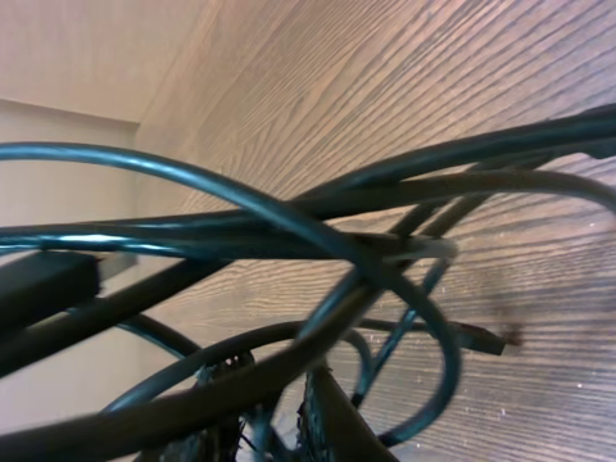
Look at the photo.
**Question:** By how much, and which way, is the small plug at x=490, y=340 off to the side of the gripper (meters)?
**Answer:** Something like 0.112 m to the right.

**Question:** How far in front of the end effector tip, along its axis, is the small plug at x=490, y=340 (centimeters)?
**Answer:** Approx. 10.2 cm.

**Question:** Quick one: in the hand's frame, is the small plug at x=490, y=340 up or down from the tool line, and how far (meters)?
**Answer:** Shift 0.072 m down.

